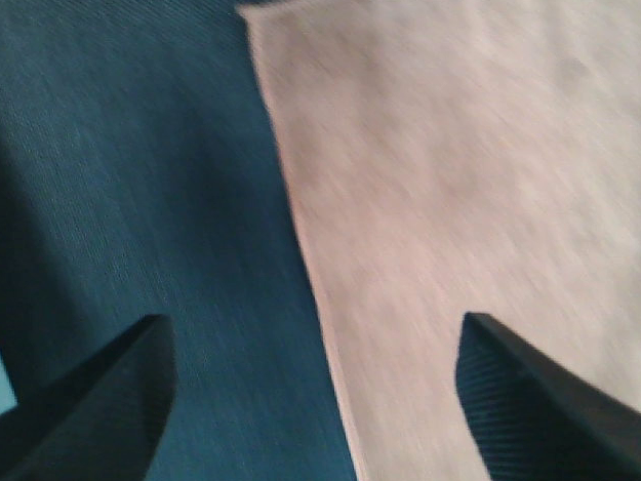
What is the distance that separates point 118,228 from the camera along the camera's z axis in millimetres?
205

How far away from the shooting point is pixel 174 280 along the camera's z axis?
0.21 meters

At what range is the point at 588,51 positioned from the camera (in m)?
0.22

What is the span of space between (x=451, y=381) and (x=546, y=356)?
6.08 inches

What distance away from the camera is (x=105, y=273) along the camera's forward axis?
0.21 meters

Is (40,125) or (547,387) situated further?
(40,125)

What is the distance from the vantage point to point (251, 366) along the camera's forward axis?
22.3 cm

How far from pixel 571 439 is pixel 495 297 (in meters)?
0.17

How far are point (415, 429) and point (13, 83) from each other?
229mm

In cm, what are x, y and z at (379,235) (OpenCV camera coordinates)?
(2.7, -0.2, 22.7)

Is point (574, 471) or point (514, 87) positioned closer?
point (574, 471)

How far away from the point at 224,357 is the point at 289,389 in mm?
32

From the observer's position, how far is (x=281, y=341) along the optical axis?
0.729 ft

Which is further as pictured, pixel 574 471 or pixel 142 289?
pixel 142 289

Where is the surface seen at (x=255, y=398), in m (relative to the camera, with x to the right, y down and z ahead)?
(-0.028, 0.069, 0.226)

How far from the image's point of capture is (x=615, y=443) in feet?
0.23

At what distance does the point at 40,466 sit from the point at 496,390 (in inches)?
3.11

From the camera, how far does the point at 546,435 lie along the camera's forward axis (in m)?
0.08

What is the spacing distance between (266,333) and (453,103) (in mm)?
127

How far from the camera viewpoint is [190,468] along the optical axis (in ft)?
0.75

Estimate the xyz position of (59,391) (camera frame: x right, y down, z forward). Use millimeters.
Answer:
(-43, 25, 84)
